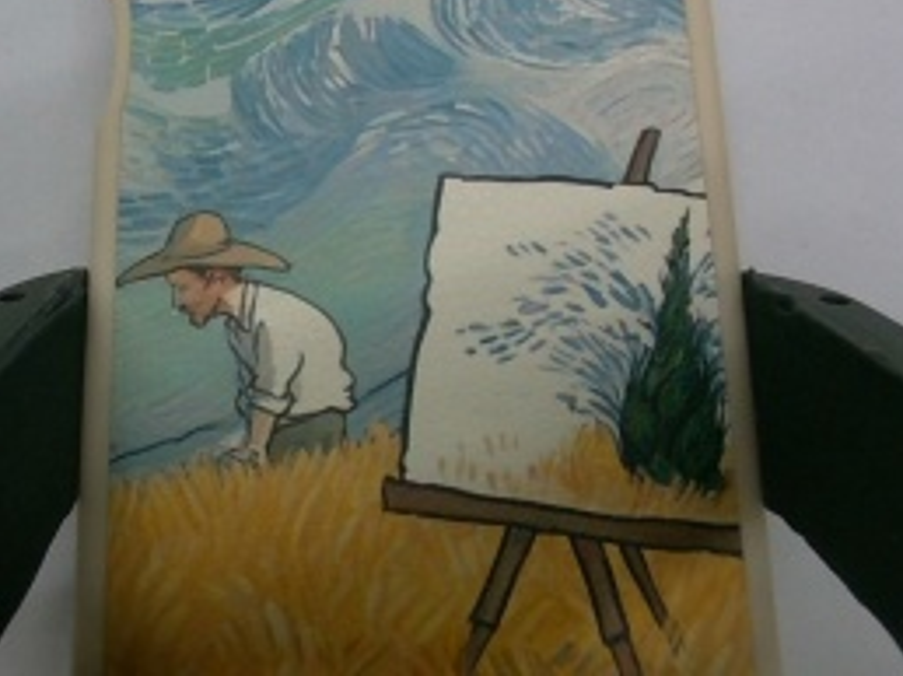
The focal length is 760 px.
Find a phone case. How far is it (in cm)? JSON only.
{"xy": [421, 474], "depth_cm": 7.7}
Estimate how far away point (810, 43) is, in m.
0.112
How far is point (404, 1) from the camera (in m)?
0.088
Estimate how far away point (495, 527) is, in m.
0.076
